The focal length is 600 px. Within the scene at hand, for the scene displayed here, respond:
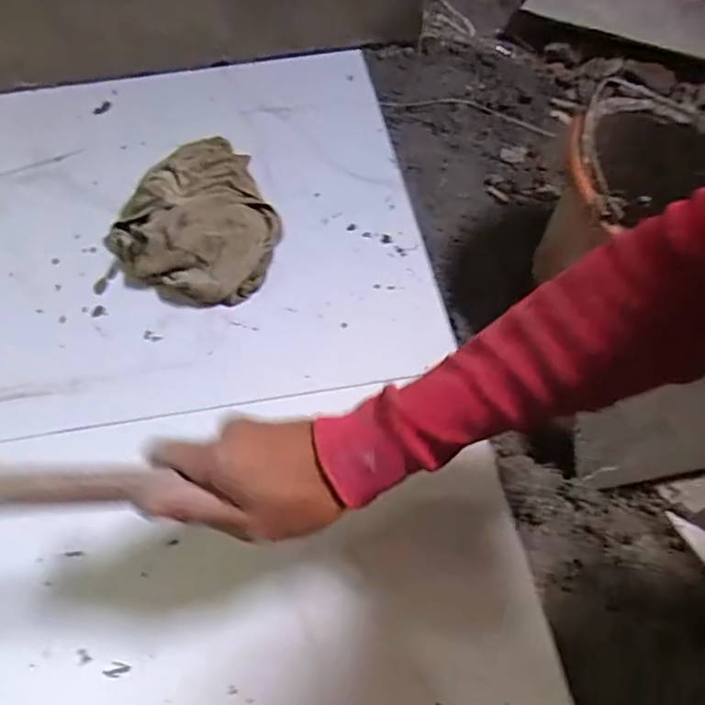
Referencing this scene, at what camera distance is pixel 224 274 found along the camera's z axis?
59.0 cm

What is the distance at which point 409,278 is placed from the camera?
1.986 feet

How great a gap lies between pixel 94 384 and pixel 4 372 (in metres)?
0.09

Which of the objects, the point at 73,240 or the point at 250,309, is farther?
the point at 73,240

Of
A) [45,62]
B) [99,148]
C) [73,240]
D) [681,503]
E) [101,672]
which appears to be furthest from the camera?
[45,62]

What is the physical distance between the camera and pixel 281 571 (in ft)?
1.43

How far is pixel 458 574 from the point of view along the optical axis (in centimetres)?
43.6

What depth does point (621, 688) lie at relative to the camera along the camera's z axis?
1.304 feet

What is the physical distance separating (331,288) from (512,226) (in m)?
0.23

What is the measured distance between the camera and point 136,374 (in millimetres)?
548

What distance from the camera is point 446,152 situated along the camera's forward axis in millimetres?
751

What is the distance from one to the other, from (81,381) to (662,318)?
0.48 m

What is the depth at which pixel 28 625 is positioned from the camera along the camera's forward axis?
1.393 ft

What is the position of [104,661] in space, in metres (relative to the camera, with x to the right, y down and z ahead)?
(-0.169, 0.211, 0.409)

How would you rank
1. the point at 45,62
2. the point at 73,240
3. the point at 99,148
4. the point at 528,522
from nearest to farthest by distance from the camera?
the point at 528,522 < the point at 73,240 < the point at 99,148 < the point at 45,62

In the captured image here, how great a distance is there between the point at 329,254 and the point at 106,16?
53.5 cm

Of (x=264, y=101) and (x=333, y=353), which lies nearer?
(x=333, y=353)

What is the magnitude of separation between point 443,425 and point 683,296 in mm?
139

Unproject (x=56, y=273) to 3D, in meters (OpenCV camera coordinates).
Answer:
(-0.314, -0.084, 0.636)

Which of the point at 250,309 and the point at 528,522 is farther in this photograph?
the point at 250,309

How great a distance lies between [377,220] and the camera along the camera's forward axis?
2.138 feet

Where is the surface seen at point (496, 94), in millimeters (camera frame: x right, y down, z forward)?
(202, -364, 844)

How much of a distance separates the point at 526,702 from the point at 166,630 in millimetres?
247
